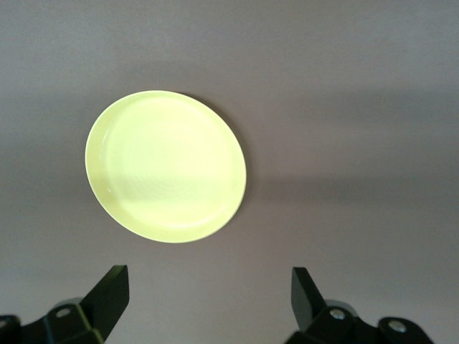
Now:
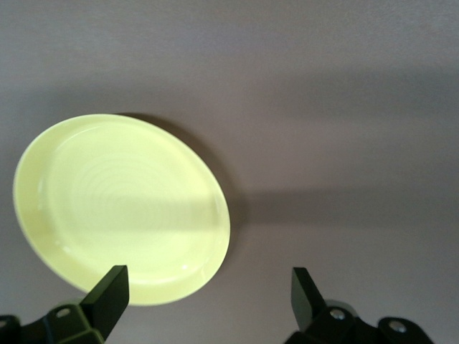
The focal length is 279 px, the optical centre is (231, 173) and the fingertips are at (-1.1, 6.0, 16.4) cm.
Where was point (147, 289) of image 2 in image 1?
[172, 232]
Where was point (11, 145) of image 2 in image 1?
[86, 109]
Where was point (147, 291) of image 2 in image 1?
[172, 233]
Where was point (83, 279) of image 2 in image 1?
[126, 222]
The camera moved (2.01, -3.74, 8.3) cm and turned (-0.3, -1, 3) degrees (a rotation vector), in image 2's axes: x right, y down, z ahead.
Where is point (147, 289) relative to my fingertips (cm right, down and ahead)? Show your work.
Match in image 1: (172, 232)
Lens distortion: small
With the camera's turn undone = (172, 232) rotated by (0.3, 1, -3) degrees = (180, 233)
Shift in y = 233 - 289 = -56 px
Pixels from centre = 233 - 173 = 60 px
Depth = (focal length * move down - pixels from centre * move ahead) / shift = (279 * (-3.74) - 60 * 8.3) / (-56) = (-1043.46 - 498) / (-56) = -1541.46 / (-56) = 27.5 cm
Right of the camera ~ -8.4 cm
Down from the camera ~ 11.6 cm
From the fingertips = (right, down, depth) - fingertips = (-8.4, 11.6, 27.5) - (-1.1, 6.0, 16.4) = (-7.3, 5.6, 11.1) cm
Would closing now pinch that exact spot? no
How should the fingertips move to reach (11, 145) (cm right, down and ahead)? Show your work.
Match in image 1: (86, 109)
Lens distortion: small
With the camera's turn undone = (86, 109) rotated by (0.3, 1, -3) degrees = (89, 116)
Shift in x = 89 - 11 = 78 px
Pixels from centre = 89 - 231 = -142 px
Depth = (focal length * move right - pixels from centre * move ahead) / shift = (279 * 2.01 - (-142) * 8.3) / 78 = (560.79 - (-1178.6)) / 78 = 1739.39 / 78 = 22.3 cm
Right of the camera ~ -17.8 cm
Down from the camera ~ -2.3 cm
From the fingertips = (right, down, depth) - fingertips = (-17.8, -2.3, 22.3) - (-1.1, 6.0, 16.4) = (-16.7, -8.3, 5.9) cm
Would closing now pinch that exact spot? no
